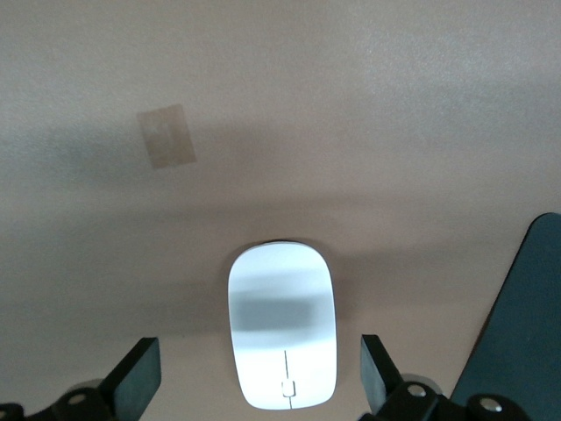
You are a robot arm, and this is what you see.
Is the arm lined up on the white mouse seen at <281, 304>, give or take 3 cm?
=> yes
